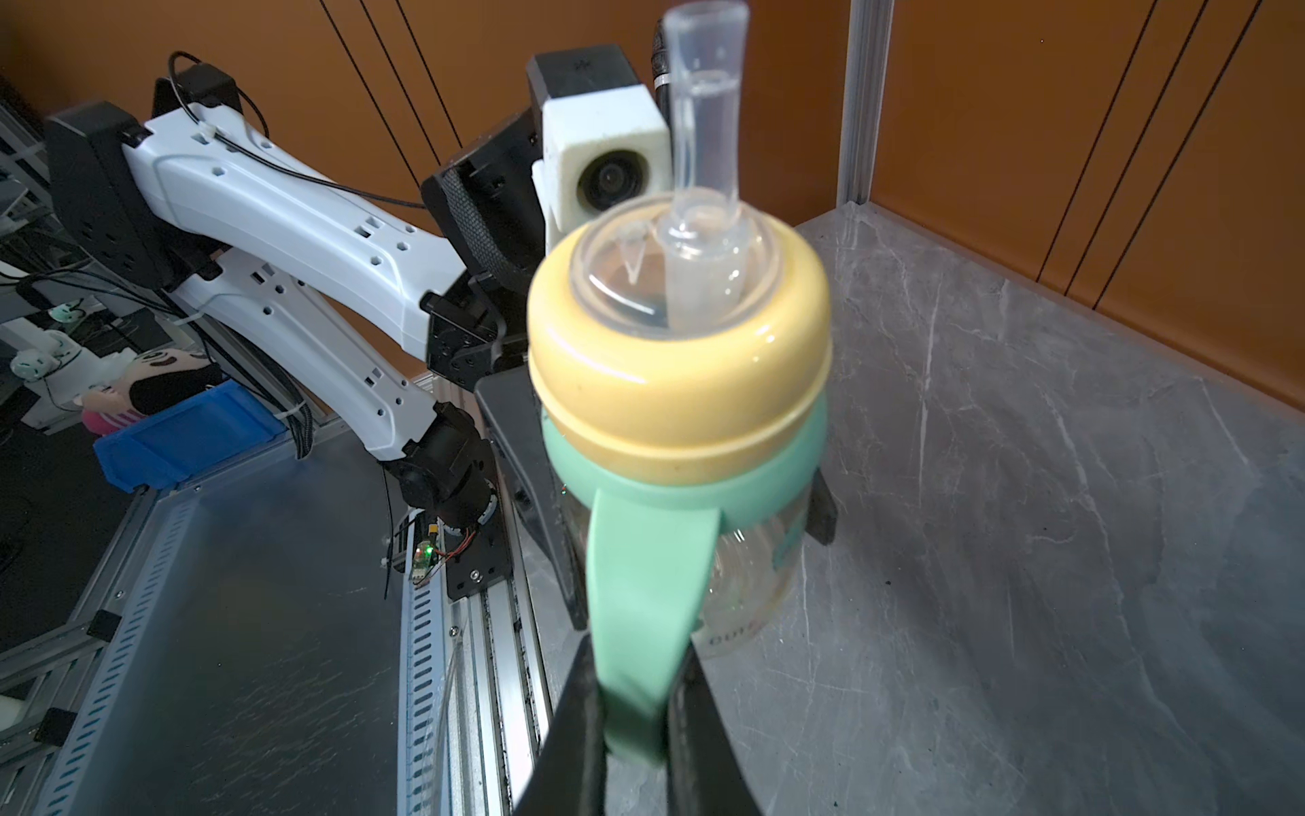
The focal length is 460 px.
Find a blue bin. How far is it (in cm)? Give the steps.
Position in the image: (165, 449)
Edges: (174, 406), (203, 470)
Span in pixels = sqrt((203 - 174)**2 + (470 - 406)**2) = 70 px
Physical span ~ 11.0 cm
Distance = focal length * physical span / span in pixels = 460 * 11.0 / 70 = 72.3 cm
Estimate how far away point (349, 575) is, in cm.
54.0
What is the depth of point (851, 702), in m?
0.352
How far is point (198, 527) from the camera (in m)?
0.655
